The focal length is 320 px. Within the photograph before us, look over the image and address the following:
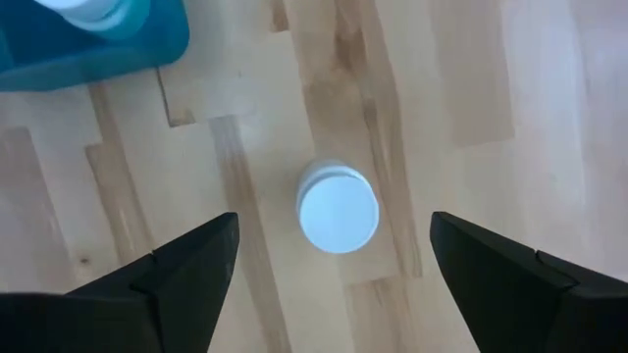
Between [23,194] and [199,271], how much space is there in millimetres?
206

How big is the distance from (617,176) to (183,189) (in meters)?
0.297

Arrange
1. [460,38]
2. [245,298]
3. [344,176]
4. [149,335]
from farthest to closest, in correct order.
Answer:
[245,298] → [460,38] → [344,176] → [149,335]

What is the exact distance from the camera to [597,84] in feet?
0.684

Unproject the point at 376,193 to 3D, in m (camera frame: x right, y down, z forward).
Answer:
(0.044, 0.012, 0.217)

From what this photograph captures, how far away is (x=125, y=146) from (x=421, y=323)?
9.44 inches

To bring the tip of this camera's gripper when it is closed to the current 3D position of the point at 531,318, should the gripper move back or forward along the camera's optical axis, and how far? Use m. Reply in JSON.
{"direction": "back", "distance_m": 0.045}

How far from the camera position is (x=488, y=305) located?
78 millimetres

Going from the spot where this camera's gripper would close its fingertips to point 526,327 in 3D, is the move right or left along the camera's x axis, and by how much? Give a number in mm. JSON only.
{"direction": "right", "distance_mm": 34}

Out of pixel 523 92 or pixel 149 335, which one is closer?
pixel 149 335

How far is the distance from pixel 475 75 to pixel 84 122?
0.252m

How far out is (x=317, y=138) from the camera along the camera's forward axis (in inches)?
8.19

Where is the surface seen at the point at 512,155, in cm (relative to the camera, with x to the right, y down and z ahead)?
(13.5, -1.4, 21.3)

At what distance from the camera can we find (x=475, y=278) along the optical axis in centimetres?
8.2

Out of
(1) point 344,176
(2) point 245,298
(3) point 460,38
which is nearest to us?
(1) point 344,176

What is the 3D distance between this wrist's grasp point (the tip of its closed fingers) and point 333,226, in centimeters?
3.3

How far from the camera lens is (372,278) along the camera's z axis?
22.6 centimetres

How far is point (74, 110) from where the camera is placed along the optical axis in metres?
0.200

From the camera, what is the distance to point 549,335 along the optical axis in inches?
2.38

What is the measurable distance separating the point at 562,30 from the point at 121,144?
293 millimetres

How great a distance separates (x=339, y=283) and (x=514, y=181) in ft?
0.458

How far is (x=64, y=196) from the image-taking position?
0.207 m

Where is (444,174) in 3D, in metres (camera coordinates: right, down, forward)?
(0.090, -0.001, 0.215)

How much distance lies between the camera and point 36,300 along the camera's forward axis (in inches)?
1.50

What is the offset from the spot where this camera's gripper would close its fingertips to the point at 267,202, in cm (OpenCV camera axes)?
(-4.0, -0.1, 10.4)

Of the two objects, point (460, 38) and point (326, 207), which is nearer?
point (326, 207)
